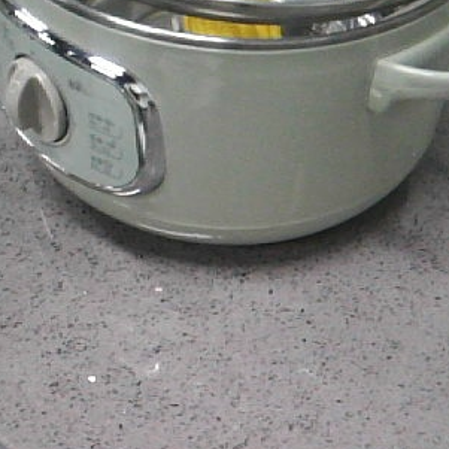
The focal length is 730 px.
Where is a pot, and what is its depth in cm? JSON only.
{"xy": [260, 127], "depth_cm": 31.6}
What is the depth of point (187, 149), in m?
0.325
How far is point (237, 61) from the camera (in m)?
0.291
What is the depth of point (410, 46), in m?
0.311
